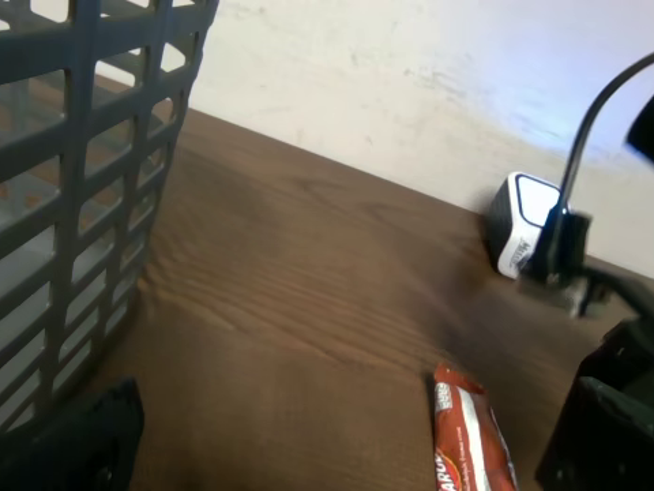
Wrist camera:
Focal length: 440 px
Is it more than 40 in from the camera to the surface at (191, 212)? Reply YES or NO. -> NO
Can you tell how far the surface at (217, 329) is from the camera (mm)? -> 311 mm
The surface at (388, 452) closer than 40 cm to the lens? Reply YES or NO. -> YES
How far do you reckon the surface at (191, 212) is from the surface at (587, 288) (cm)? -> 32.3 cm
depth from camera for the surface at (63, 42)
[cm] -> 10.1 cm
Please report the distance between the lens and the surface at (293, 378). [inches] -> 11.7 in
